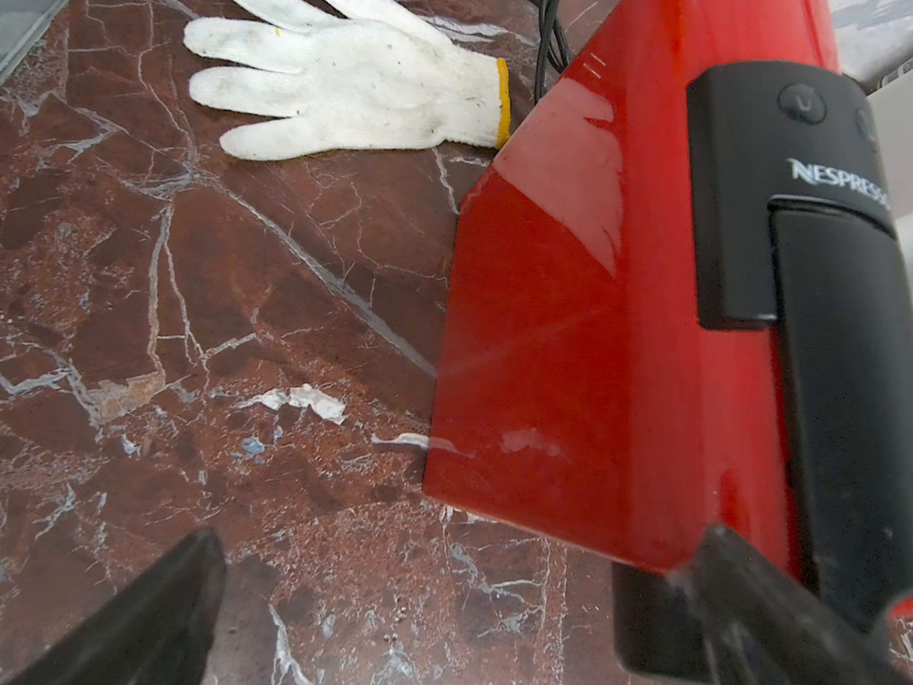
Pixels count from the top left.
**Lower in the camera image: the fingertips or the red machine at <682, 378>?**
The fingertips are lower in the camera image.

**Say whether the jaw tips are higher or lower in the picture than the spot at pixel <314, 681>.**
The jaw tips are higher in the picture.

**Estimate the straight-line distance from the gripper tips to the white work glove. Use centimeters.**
29 cm away.

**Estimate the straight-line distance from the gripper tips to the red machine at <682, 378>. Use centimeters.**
7 cm away.

